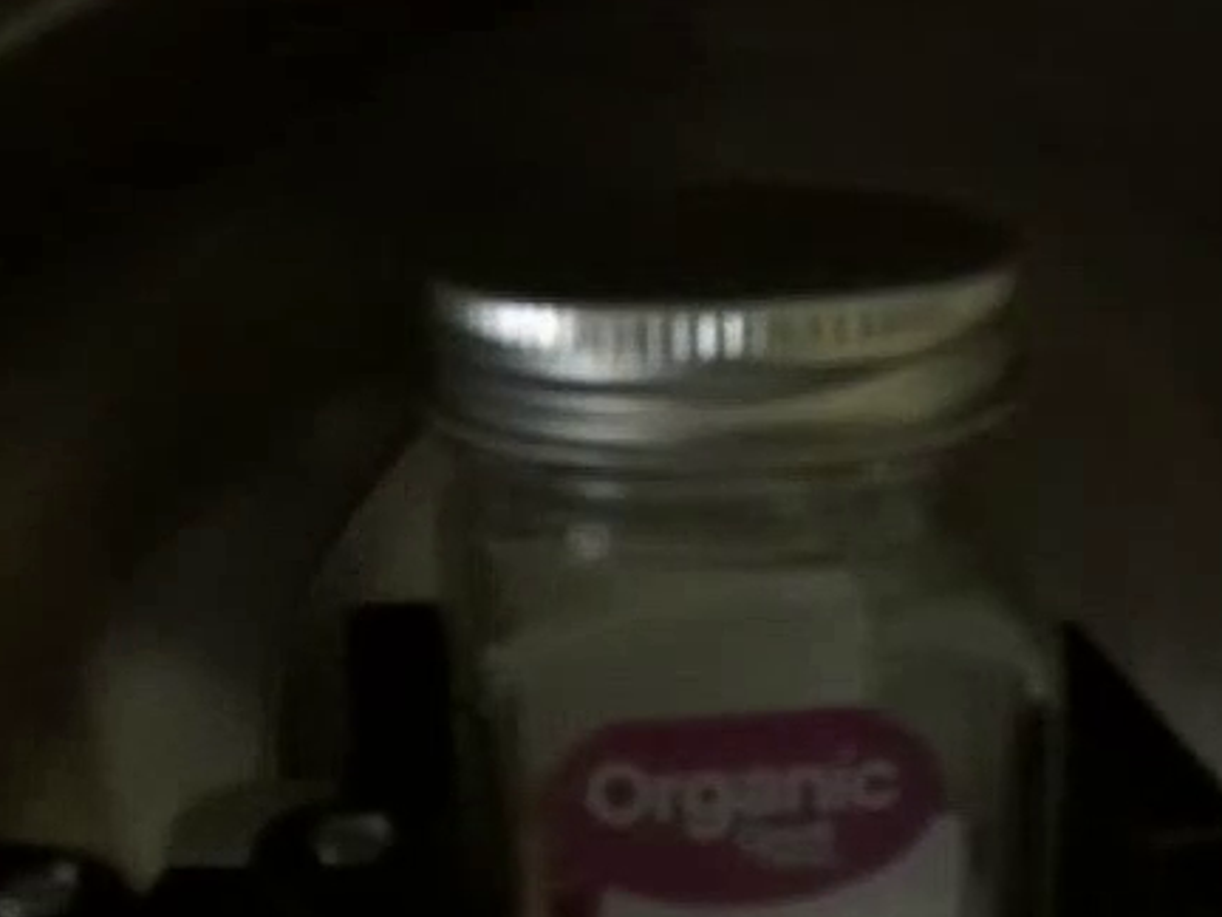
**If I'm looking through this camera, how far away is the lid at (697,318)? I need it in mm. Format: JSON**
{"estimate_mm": 130}

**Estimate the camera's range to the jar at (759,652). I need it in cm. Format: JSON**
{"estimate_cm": 13.6}

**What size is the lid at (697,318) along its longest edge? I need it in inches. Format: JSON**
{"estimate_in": 1.4}

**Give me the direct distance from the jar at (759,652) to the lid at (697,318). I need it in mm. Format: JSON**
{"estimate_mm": 23}

